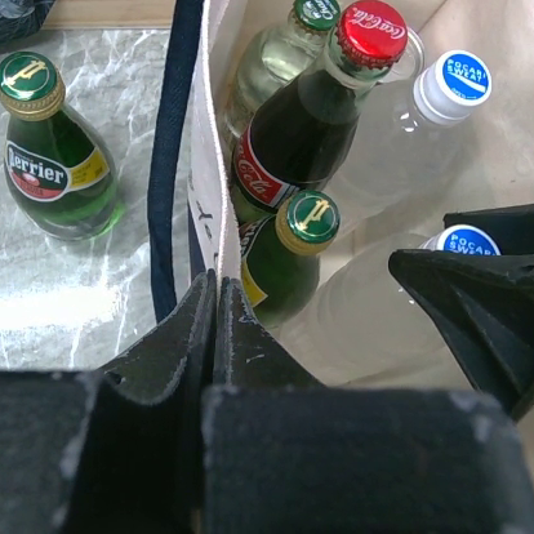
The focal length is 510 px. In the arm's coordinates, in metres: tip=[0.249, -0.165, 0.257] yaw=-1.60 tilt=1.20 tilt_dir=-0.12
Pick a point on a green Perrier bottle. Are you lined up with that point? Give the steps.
Green Perrier bottle: pixel (297, 247)
Where the gripper would land if lowered vertically: (162, 348)
Error right in the image ≈ 0.046 m
Error up in the image ≈ 0.032 m
Image right, in the arm's axes = (cos(yaw), sin(yaw)) = (cos(-1.60), sin(-1.60)) = (-0.029, -1.000)
Image up, in the arm's axes = (-sin(yaw), cos(yaw)) = (1.000, -0.029)
Move = error right × image right + error up × image up = 0.046 × (-0.029, -1.000) + 0.032 × (1.000, -0.029) = (0.031, -0.047) m
Goal = tip + move = (0.249, -0.165) + (0.031, -0.047) = (0.280, -0.212) m
Length of the move = √(0.031² + (-0.047)²) = 0.056 m
Lined up (within 0.02 m)? 0.056 ≥ 0.02, so no
